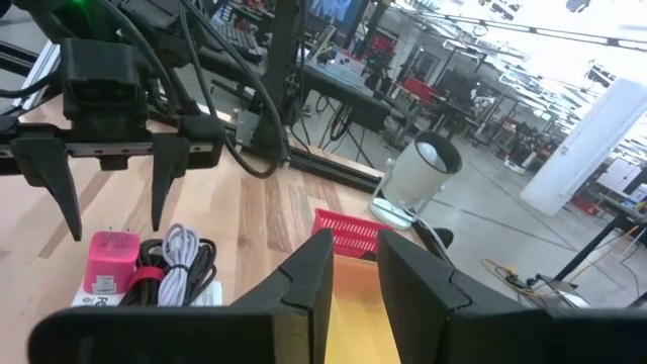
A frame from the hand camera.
To keep the pink plug block at 113,253 in view, which half of the photo should you cover, the left or right? Right.
Suppose the image is cut down the middle and the two halves trade places. Would the red strap at 147,272 then sit in the left-hand half? No.
